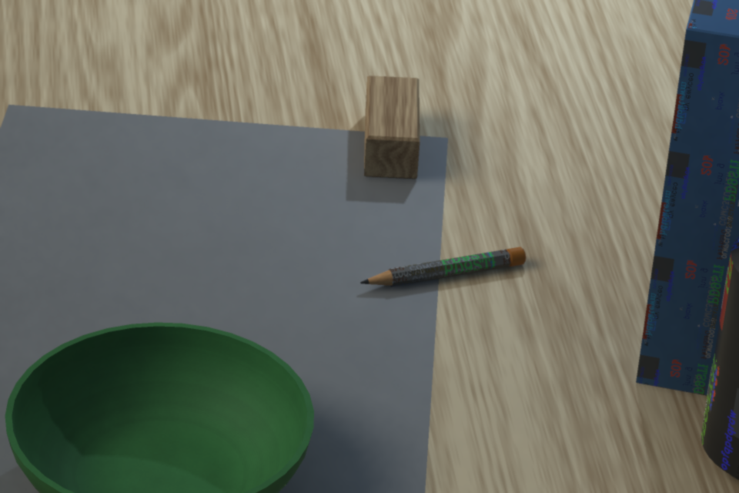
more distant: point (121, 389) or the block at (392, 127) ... block at (392, 127)
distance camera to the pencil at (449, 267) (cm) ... 124
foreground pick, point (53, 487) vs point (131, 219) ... point (53, 487)
